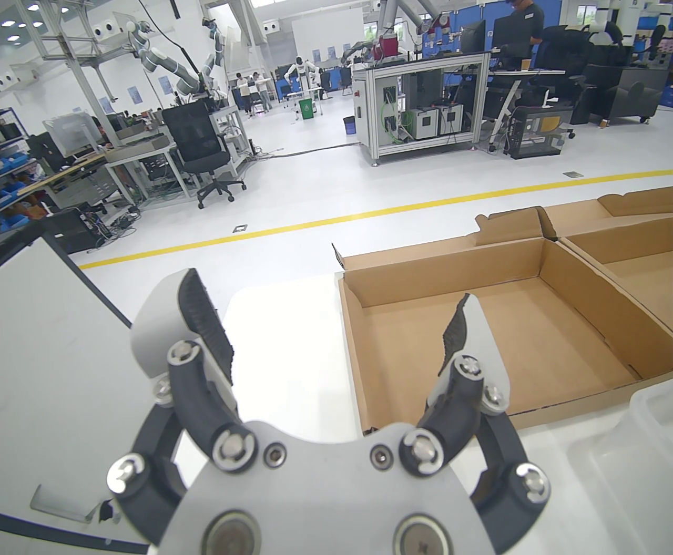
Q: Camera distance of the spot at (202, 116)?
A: 263.8 centimeters or so.
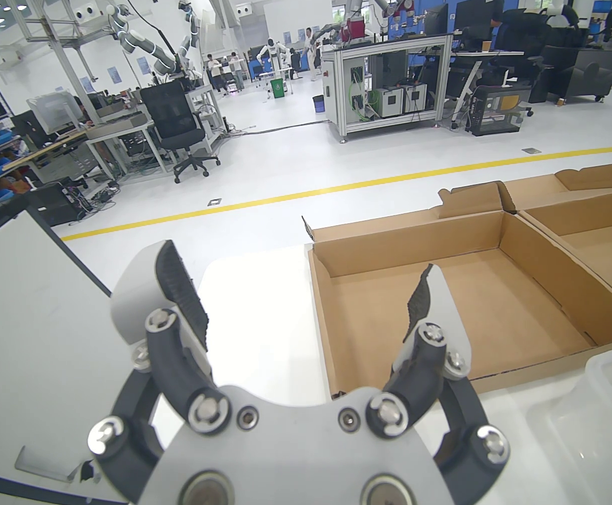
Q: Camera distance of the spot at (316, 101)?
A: 399.9 centimeters or so.
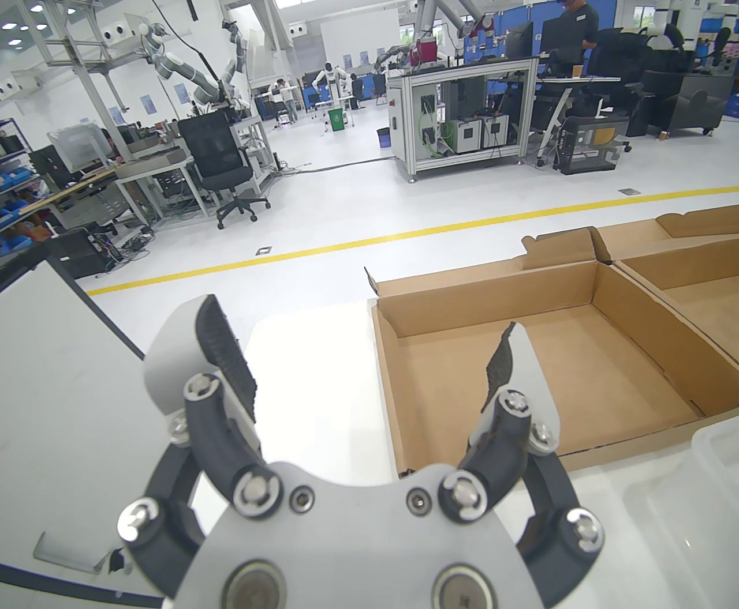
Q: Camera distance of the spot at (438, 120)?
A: 284.3 centimeters or so.
